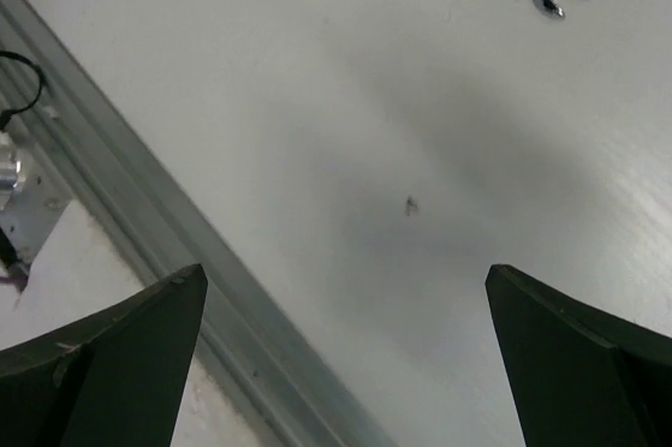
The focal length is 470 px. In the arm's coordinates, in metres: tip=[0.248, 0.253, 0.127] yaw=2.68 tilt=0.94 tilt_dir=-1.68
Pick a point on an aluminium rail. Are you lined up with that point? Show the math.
Aluminium rail: at (141, 224)
Where the gripper would land if lowered straight down: (449, 247)
Error right in the picture ≈ -0.255 m
Error up in the picture ≈ 0.013 m
Picture right, in the arm's axes = (cos(yaw), sin(yaw)) = (cos(2.68), sin(2.68)) = (-0.895, 0.445)
Picture up, in the arm's axes = (-sin(yaw), cos(yaw)) = (-0.445, -0.895)
Move = error right * picture right + error up * picture up = -0.255 * (-0.895, 0.445) + 0.013 * (-0.445, -0.895) = (0.222, -0.125) m
Goal = tip + move = (0.248, 0.253) + (0.222, -0.125) = (0.470, 0.128) m
Length of the move = sqrt(0.222^2 + (-0.125)^2) = 0.255 m
Lined up (within 0.02 m)? 0.255 >= 0.02, so no
